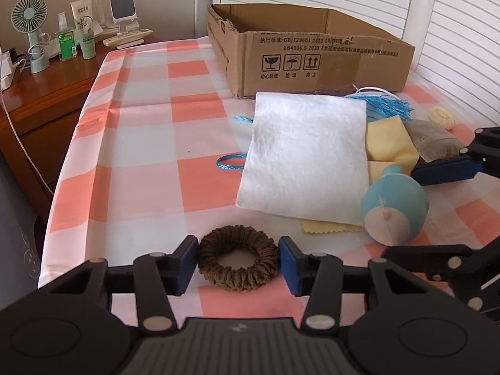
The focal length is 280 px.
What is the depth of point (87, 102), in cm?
31.0
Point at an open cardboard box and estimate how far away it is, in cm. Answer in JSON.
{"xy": [309, 54], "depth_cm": 27.5}
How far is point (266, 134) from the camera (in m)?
0.223
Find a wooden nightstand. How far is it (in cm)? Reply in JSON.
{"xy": [41, 102], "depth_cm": 43.5}
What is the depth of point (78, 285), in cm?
7.7
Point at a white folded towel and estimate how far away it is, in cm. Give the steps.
Location: (307, 154)
Endpoints: (249, 147), (367, 164)
Size in pixels = √((367 − 249)² + (164 − 147)²) = 119 px
Actual size ≈ 9.4 cm
Distance = focal length × actual size / size in pixels = 280 × 9.4 / 119 = 22.1 cm
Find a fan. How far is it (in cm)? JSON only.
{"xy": [32, 35], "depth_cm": 48.9}
